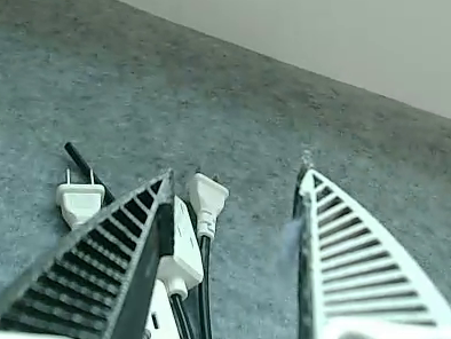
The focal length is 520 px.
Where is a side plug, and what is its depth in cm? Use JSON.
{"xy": [80, 203], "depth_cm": 24.8}
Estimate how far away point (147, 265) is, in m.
0.112
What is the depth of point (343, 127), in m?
0.395
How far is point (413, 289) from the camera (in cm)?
8.8
